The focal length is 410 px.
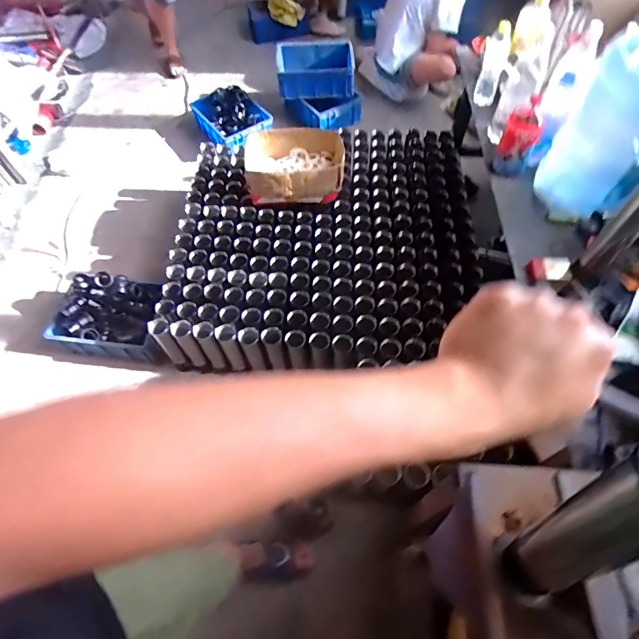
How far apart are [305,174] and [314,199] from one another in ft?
0.459

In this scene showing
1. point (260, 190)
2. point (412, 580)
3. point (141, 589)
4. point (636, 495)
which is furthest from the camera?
point (260, 190)

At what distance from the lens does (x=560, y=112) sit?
1189 mm

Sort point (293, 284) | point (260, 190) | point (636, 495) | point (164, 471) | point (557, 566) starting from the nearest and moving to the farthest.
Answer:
point (164, 471)
point (636, 495)
point (557, 566)
point (293, 284)
point (260, 190)

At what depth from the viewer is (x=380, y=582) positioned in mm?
1217

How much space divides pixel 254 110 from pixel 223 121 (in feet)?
0.680

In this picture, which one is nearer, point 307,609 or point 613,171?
point 613,171

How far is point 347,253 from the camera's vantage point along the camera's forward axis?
61.09 inches

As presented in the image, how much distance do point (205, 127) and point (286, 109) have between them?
498 millimetres

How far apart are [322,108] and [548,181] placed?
4.974 feet

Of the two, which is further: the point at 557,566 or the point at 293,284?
the point at 293,284

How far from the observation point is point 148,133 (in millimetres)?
2371

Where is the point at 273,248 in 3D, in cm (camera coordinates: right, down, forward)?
(-17.6, -27.2, 156.8)

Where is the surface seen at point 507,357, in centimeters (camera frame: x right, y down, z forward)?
(11.4, 2.3, 24.8)

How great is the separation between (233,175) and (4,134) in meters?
1.434

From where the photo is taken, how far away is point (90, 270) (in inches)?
77.23

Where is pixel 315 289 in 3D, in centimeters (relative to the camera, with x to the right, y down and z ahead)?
(-1.3, -10.9, 148.7)

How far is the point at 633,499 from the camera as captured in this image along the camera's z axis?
30.5 centimetres

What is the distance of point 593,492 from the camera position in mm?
344

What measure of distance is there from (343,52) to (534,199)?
1774 mm

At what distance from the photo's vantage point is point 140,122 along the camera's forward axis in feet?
8.251

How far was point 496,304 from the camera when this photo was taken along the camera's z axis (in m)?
0.261

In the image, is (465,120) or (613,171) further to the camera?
(465,120)
